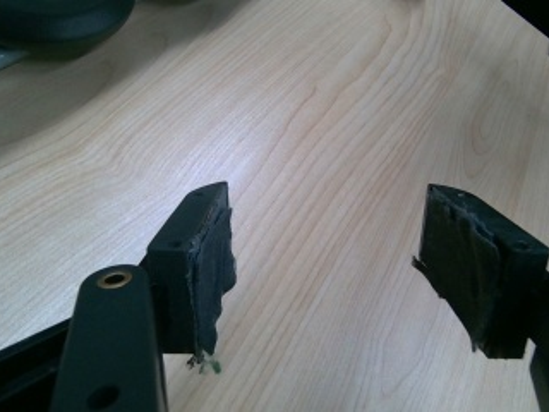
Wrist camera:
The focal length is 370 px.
1. In terms of distance to the camera, which is greater: the spot at <213, 230> or the spot at <482, 364>?
The spot at <482, 364> sits farther back.
2. In the actual world, the spot at <416, 121> is how far from the spot at <482, 364>?
About 17.3 cm.
3. Looking from the camera, how much further away is the spot at <270, 55> than the spot at <292, 239>?
About 5.9 cm further away.
4. Let me know the depth of the spot at <416, 121>.
Maybe 28.1 cm.
5. Compare the depth of the spot at <33, 320> and the spot at <354, 47>; which is closer to the camera?
I'd say the spot at <33, 320>.
6. The spot at <213, 230> is how far from the spot at <270, 55>?
Looks like 20.6 cm.
